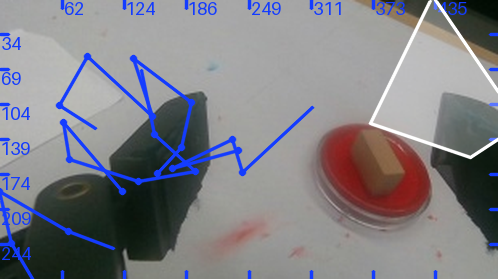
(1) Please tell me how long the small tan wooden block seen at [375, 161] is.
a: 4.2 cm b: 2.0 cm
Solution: a
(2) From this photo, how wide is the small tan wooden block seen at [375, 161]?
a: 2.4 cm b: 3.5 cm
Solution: a
